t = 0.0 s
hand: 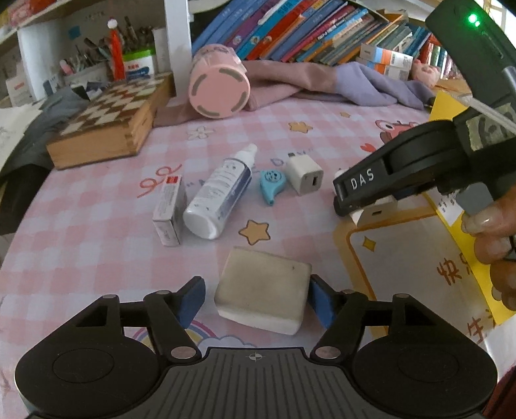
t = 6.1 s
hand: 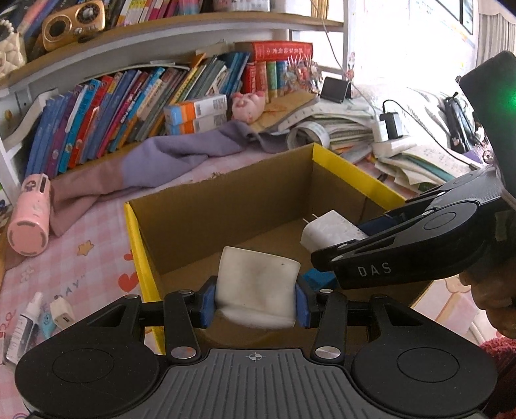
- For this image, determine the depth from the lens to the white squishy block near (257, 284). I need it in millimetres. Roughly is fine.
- 133 millimetres.
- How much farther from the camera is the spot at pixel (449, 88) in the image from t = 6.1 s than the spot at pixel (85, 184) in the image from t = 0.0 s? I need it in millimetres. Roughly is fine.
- 1312 millimetres.
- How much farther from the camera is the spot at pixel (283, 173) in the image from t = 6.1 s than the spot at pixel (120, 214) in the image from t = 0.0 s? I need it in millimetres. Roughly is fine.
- 88 millimetres.
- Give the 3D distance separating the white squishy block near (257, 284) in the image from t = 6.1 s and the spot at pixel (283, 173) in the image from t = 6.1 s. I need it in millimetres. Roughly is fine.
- 196 millimetres.
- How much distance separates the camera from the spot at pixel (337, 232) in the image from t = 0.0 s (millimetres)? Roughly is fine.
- 206 millimetres.
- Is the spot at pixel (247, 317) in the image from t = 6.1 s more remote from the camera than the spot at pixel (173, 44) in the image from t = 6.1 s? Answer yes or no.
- No.
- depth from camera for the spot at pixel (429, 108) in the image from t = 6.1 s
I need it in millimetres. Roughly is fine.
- 1127 millimetres.
